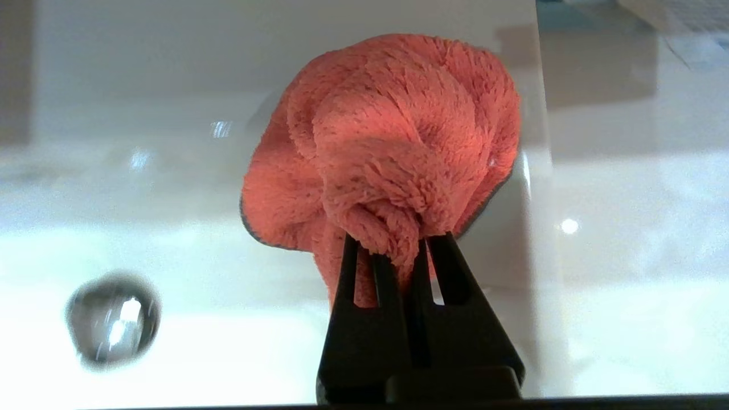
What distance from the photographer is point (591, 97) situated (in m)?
0.231

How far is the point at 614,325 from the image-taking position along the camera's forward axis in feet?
0.747

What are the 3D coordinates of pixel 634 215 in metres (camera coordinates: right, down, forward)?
(0.169, 0.006, 0.229)

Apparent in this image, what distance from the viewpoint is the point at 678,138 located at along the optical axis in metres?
0.228

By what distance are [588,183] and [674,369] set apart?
127mm

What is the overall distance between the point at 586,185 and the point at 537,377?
124 mm

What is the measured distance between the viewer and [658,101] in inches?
9.02

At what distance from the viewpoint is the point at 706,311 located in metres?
0.225

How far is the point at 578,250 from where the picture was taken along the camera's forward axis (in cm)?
22.9

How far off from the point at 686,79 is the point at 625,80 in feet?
0.121

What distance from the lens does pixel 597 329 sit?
0.228 m

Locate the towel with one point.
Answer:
(387, 136)

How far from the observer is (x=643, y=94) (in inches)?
9.04

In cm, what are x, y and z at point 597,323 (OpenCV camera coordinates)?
(14.5, 7.3, 22.8)

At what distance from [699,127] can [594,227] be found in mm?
91
